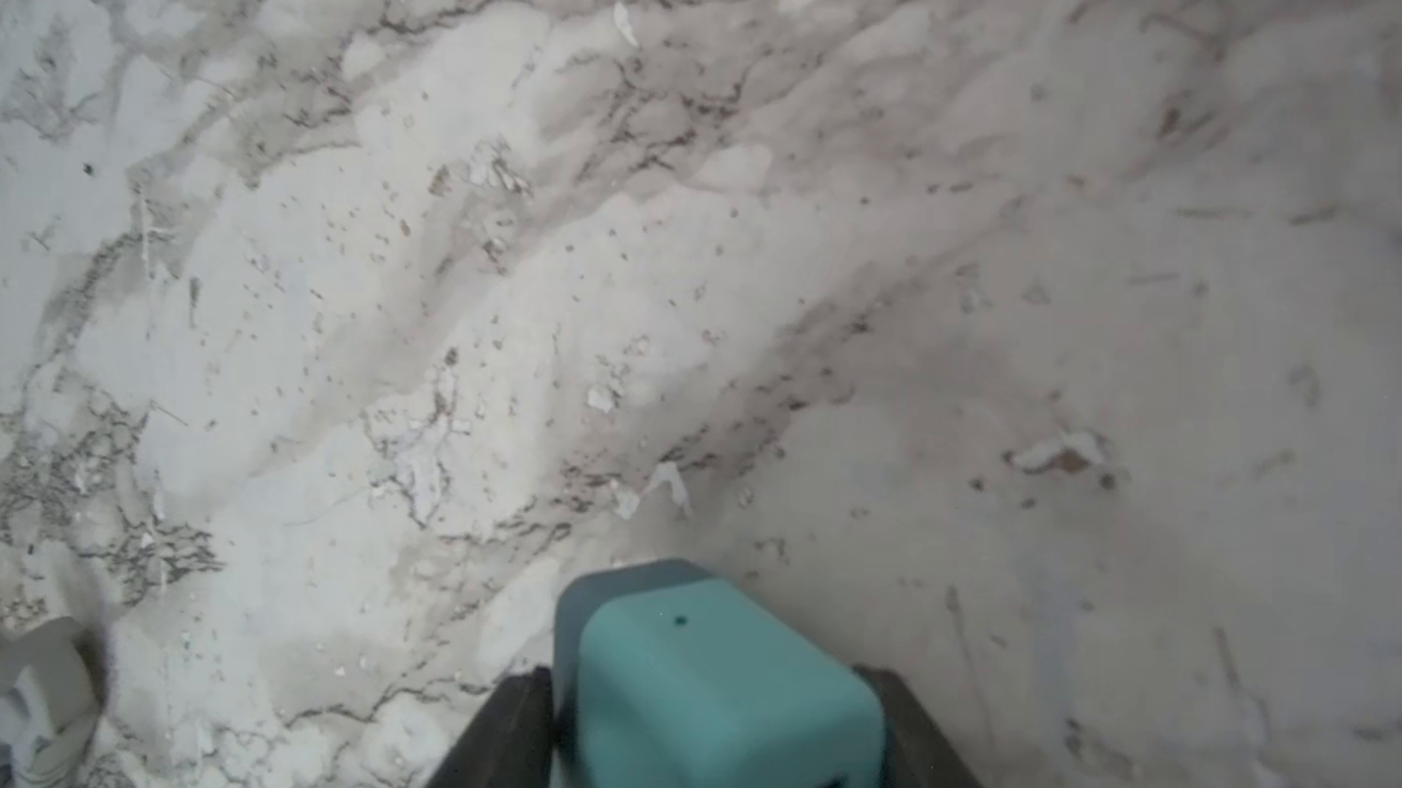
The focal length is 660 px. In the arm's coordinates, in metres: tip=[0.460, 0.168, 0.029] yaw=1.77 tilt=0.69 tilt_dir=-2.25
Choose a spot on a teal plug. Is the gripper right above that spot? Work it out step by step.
Teal plug: pixel (713, 757)
Where the gripper would land: (686, 717)
Error right in the image ≈ 0.016 m
Error up in the image ≈ 0.011 m (measured parallel to the ground, though from here the point appears below the landing spot)
Image right, in the arm's axes = (cos(yaw), sin(yaw)) = (cos(1.77), sin(1.77)) = (-0.198, 0.980)
Image up, in the arm's axes = (-sin(yaw), cos(yaw)) = (-0.980, -0.198)
Move = error right · image right + error up · image up = 0.016 · (-0.198, 0.980) + 0.011 · (-0.980, -0.198) = (-0.014, 0.014) m
Goal = tip + move = (0.460, 0.168) + (-0.014, 0.014) = (0.446, 0.182) m
Distance to move = √((-0.014)² + 0.014²) = 0.01980 m
Lined up (within 0.02 m)? 0.01980 < 0.02, so yes
